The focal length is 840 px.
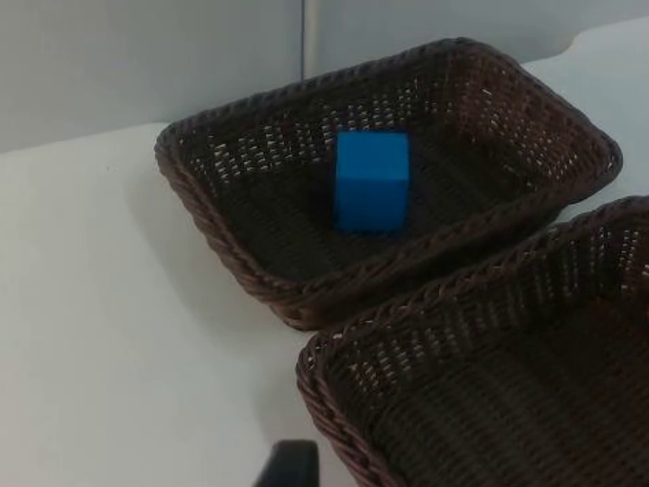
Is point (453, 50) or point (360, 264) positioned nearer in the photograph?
point (360, 264)

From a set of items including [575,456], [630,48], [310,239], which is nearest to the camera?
[575,456]

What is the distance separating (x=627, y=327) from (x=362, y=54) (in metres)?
0.333

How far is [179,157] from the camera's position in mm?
564

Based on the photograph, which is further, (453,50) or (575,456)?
(453,50)

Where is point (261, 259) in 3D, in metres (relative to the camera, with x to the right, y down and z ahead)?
(-0.043, 0.011, 0.575)

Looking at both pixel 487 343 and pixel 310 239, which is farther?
pixel 310 239

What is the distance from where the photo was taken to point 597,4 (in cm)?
81.4

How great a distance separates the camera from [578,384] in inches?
20.28

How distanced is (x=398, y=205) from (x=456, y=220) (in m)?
0.060

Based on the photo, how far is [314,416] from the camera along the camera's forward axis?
439 mm

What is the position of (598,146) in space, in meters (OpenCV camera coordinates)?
(0.193, -0.068, 0.594)

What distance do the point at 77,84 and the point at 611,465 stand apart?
1.520 feet

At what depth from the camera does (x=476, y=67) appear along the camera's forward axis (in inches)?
26.50

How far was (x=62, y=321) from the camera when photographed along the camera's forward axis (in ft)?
1.813

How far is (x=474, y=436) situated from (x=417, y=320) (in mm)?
75

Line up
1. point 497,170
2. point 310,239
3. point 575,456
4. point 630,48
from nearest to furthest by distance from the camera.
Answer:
point 575,456 → point 310,239 → point 497,170 → point 630,48

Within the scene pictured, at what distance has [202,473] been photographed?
47.8 centimetres

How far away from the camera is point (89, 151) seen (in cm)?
67.6

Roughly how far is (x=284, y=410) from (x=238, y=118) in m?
0.217

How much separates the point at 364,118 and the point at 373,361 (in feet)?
0.774

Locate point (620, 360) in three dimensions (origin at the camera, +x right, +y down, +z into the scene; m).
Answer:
(0.187, 0.074, 0.530)

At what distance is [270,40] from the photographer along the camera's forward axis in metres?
0.693
